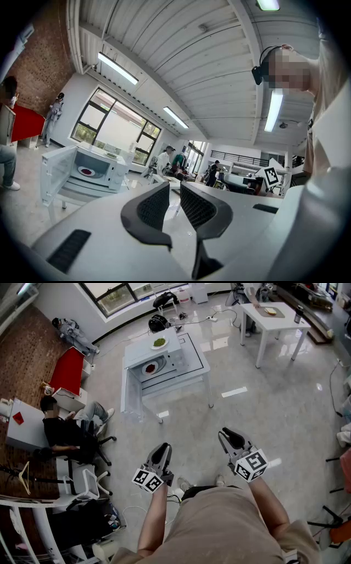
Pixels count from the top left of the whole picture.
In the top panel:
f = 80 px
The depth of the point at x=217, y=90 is 1.55 metres.
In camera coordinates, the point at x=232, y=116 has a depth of 2.05 metres.
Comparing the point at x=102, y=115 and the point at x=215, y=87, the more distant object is the point at x=102, y=115.
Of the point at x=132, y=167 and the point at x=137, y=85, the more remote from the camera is the point at x=132, y=167.
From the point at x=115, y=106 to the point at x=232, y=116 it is 4.28 metres.
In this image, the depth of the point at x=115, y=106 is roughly 2.91 metres.
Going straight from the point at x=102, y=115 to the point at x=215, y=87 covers 3.88 metres.
